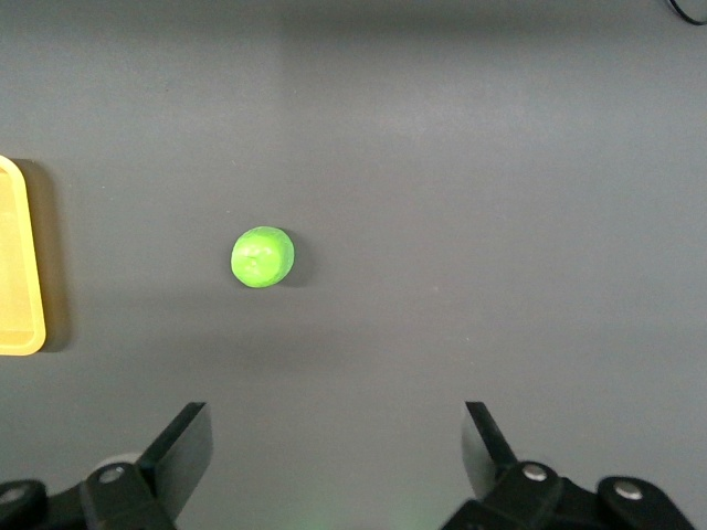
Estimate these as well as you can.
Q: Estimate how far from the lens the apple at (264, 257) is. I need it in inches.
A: ~19.8 inches.
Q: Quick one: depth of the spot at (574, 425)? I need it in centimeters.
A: ~62.0 centimeters.
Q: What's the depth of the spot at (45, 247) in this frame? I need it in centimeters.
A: ~56.9 centimeters.
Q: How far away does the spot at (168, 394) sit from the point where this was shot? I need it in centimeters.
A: ~61.6 centimeters.
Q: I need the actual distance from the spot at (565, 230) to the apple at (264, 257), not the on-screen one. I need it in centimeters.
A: ~38.6 centimeters.
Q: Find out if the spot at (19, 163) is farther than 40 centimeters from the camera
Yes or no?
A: Yes.
